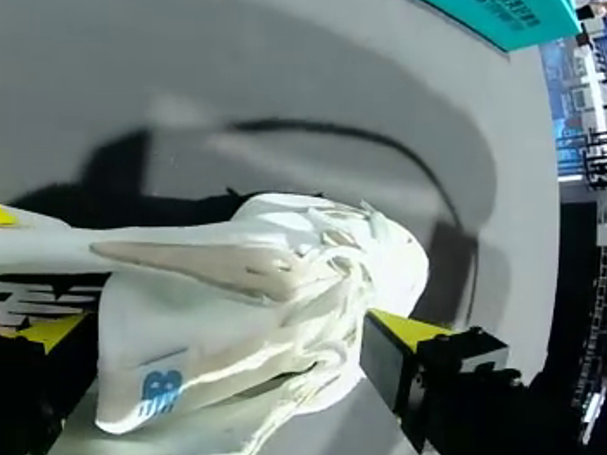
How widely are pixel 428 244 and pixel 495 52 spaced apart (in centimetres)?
33.2

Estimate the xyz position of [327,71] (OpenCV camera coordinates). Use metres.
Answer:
(0.020, -0.108, 0.243)

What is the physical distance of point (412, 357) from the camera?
0.088 m

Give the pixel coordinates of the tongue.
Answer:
(180, 367)

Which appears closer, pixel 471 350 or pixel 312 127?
pixel 471 350

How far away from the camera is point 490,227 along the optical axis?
40.1 centimetres

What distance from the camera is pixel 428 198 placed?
315mm

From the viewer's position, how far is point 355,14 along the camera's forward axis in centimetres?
26.1

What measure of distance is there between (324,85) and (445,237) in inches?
7.41

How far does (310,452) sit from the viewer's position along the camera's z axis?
250 millimetres

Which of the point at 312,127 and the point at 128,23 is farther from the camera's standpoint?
the point at 312,127

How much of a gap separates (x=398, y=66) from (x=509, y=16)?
0.212 m

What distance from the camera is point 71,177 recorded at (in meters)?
0.150

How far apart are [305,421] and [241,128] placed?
0.208 metres

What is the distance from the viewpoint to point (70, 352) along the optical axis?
80mm

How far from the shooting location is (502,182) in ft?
1.390

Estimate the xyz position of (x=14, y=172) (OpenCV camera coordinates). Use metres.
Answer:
(-0.134, -0.023, 0.132)

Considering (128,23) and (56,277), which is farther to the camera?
(128,23)
